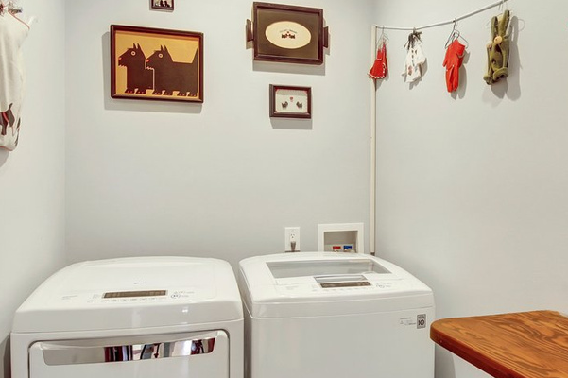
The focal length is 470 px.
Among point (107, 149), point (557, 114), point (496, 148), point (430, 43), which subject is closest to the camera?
point (557, 114)

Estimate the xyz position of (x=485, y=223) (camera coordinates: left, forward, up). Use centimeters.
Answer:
(-67, 147, -11)

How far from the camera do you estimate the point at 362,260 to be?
211 cm

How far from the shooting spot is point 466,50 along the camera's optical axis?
1635 millimetres

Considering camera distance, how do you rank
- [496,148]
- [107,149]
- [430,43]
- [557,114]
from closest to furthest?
[557,114] < [496,148] < [430,43] < [107,149]

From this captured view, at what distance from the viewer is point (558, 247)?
3.77 ft

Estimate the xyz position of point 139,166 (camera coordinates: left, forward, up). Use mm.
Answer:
(646, 2319, 94)

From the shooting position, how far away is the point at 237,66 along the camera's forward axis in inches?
94.5

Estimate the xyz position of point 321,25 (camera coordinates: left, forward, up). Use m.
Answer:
(-0.21, 2.45, 0.82)

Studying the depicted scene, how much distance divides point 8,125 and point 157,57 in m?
0.93

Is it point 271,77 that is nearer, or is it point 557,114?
point 557,114

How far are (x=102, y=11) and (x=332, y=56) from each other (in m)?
1.07

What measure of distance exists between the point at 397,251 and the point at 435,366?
0.57 metres

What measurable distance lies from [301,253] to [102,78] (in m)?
1.19

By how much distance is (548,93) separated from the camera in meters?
1.21

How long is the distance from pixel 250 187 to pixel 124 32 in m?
0.88

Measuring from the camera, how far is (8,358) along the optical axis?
166 centimetres

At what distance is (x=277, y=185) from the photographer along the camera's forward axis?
2.41 metres

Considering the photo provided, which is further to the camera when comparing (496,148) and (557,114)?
(496,148)

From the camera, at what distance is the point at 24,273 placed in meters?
1.76

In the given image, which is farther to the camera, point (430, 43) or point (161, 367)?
point (430, 43)

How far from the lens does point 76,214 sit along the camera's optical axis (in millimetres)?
2280

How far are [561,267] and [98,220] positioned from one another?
76.3 inches
